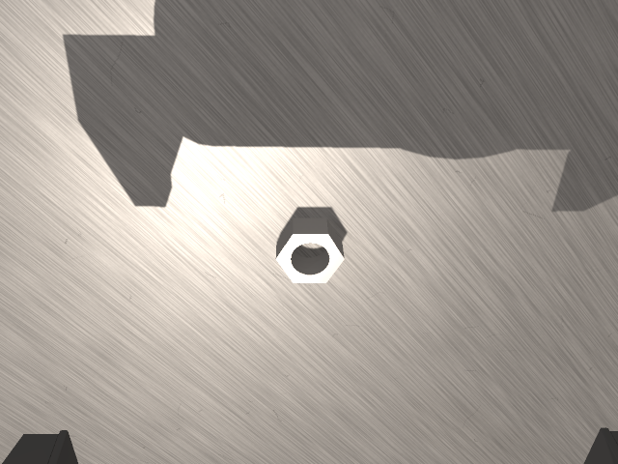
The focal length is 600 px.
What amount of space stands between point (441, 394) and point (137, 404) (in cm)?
10.2

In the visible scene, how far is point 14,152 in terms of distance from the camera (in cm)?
15.3

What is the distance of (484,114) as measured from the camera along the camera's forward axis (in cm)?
15.1

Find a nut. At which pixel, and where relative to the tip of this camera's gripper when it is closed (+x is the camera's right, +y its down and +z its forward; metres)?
(310, 265), offset (-0.004, -0.034, 0.052)

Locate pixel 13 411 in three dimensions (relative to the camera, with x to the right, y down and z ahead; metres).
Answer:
(-0.102, 0.062, 0.202)

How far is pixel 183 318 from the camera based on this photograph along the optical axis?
0.183 meters

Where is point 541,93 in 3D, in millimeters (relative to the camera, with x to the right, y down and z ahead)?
(56, -34, 149)

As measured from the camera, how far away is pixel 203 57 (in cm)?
14.2

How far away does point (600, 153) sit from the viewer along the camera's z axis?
0.158 metres

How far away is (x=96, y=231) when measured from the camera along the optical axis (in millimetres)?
166

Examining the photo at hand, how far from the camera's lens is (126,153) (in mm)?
154

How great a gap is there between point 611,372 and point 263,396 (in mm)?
113

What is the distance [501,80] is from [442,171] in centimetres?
2.6

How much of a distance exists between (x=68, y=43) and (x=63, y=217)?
0.049 m

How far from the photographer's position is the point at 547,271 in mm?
177
